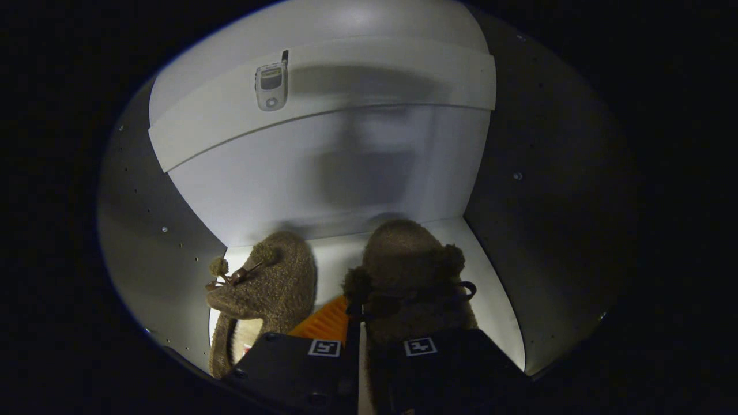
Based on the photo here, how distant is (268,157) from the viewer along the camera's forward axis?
0.422ft

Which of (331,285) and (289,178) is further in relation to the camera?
(331,285)

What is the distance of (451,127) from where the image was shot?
0.428ft

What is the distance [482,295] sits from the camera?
0.151 metres

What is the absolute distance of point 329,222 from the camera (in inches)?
7.86

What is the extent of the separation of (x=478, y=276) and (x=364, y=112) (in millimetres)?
203

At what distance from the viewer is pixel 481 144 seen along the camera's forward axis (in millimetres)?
145

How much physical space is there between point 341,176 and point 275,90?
3.88 inches

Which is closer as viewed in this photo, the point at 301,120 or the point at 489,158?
the point at 301,120

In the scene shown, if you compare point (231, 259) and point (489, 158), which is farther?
point (231, 259)

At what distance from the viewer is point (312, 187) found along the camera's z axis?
16.0 cm

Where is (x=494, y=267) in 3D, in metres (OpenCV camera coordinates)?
(0.133, 0.066, 0.171)

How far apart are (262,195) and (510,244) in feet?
0.793

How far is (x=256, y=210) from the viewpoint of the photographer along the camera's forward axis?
168 millimetres

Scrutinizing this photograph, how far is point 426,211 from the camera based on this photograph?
0.694 feet

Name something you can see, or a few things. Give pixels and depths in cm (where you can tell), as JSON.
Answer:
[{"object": "shoe cabinet", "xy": [322, 189], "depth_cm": 16.4}, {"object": "small pale flip phone", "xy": [271, 86]}]

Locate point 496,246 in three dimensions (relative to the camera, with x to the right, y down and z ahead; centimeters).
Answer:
(12.9, 3.8, 16.6)

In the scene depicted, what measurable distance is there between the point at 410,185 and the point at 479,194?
8.1 centimetres
